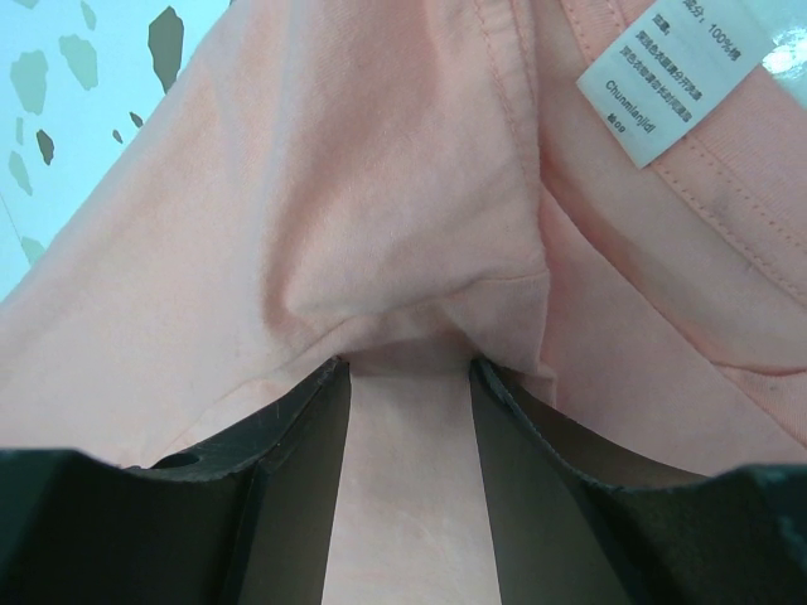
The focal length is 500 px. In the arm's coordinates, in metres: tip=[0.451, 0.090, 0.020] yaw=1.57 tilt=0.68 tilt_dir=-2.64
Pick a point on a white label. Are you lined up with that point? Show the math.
White label: at (687, 51)
Spot straight below the gripper: (413, 364)
Gap right in the image ≈ 0.064 m
Gap up in the image ≈ 0.082 m
Image right, in the arm's axes = (cos(yaw), sin(yaw)) = (cos(1.57), sin(1.57)) = (0.001, 1.000)
Image up, in the arm's axes = (-sin(yaw), cos(yaw)) = (-1.000, 0.001)
Move = gap right · image right + gap up · image up = 0.064 · (0.001, 1.000) + 0.082 · (-1.000, 0.001) = (-0.082, 0.064) m
Target = tip + move = (0.451, 0.090) + (-0.082, 0.064) = (0.369, 0.154) m
Distance to move = √((-0.082)² + 0.064²) = 0.104 m
Lined up (within 0.02 m)? 0.104 ≥ 0.02, so no
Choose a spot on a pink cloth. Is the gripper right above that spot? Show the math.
Pink cloth: at (387, 185)
Spot straight below the gripper: (413, 364)
Gap right in the image ≈ -0.005 m
Gap up in the image ≈ 0.053 m
Image right, in the arm's axes = (cos(yaw), sin(yaw)) = (cos(1.57), sin(1.57)) = (0.001, 1.000)
Image up, in the arm's axes = (-sin(yaw), cos(yaw)) = (-1.000, 0.001)
Move = gap right · image right + gap up · image up = -0.005 · (0.001, 1.000) + 0.053 · (-1.000, 0.001) = (-0.053, -0.005) m
Target = tip + move = (0.451, 0.090) + (-0.053, -0.005) = (0.398, 0.085) m
Distance to move = √((-0.053)² + (-0.005)²) = 0.053 m
Lined up (within 0.02 m)? 0.053 ≥ 0.02, so no
